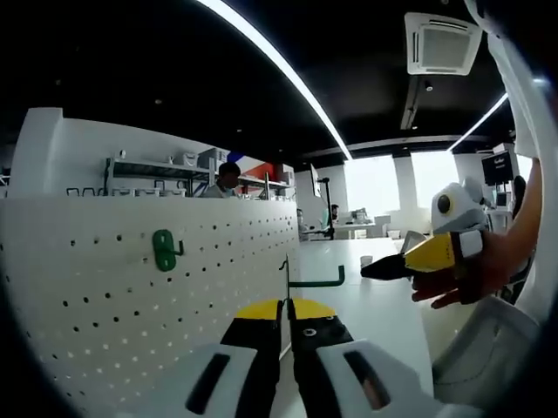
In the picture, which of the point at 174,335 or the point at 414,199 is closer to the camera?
the point at 174,335

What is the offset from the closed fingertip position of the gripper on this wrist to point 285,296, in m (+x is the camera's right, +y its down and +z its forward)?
(0.010, 0.138, 0.263)

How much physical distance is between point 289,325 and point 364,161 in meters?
5.712

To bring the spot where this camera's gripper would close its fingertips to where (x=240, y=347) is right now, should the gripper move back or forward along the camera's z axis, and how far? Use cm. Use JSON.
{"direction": "back", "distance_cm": 6.9}

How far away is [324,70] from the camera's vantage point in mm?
2008

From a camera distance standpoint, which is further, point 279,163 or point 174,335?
point 279,163

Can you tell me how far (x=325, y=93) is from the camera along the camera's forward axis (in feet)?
8.623

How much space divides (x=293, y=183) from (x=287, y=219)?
179.34 inches

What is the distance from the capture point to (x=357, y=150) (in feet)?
16.953

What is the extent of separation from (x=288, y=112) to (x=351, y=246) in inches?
105.56

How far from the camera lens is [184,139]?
269.6 centimetres

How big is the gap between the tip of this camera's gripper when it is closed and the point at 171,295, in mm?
131

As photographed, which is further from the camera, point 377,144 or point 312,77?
point 377,144

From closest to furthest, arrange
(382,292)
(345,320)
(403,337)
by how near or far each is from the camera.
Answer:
(403,337)
(345,320)
(382,292)

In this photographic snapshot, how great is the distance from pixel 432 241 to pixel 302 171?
574.8 cm

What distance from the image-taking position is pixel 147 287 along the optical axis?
13.8cm

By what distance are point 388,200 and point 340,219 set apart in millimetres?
2125

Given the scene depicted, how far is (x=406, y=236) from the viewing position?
1.037 metres

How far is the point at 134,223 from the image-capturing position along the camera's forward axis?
0.445 ft

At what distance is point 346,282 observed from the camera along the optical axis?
0.781 m

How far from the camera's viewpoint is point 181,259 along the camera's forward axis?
0.597 feet

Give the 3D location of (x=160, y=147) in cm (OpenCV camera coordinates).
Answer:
(-189.1, -101.7, 229.4)

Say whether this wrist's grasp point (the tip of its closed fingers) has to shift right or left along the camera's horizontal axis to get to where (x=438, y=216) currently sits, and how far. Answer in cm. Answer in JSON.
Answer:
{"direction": "right", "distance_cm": 20.3}

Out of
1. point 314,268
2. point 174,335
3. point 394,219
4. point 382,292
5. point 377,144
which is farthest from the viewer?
point 394,219

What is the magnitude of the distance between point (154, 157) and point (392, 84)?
3.992 meters

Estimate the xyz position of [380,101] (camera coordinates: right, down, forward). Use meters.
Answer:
(1.900, -2.154, 2.714)

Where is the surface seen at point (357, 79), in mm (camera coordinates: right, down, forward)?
(1194, -2102, 2168)
